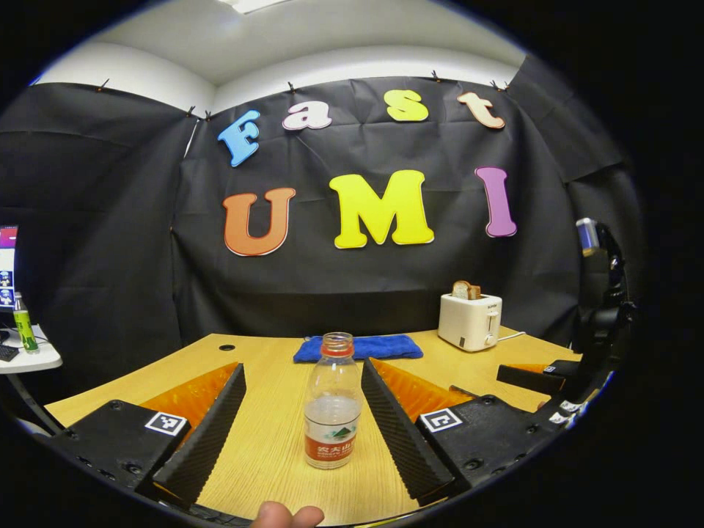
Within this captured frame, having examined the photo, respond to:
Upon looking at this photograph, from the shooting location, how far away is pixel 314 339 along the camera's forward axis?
0.673 meters

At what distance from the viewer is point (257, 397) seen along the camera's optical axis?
1.136 feet

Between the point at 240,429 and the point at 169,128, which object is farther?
the point at 169,128

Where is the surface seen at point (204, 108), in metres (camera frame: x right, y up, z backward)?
(-0.806, 1.088, -0.887)

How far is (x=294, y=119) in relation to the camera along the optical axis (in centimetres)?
83.4

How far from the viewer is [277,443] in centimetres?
22.1

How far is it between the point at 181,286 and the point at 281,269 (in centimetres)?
44.4

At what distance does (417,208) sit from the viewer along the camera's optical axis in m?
0.742

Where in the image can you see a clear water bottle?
(333, 403)

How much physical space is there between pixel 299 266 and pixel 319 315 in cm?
19.1

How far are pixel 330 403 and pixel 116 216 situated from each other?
93.1 cm

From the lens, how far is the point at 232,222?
2.549ft

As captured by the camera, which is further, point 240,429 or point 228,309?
point 228,309

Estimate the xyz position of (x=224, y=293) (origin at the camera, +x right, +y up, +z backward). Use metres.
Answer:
(-0.447, -0.121, -0.735)

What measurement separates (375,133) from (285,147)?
14.53 inches

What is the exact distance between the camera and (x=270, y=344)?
654 mm

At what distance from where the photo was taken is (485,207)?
2.430 feet

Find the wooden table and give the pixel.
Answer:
[264,454]

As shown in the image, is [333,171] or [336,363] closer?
[336,363]
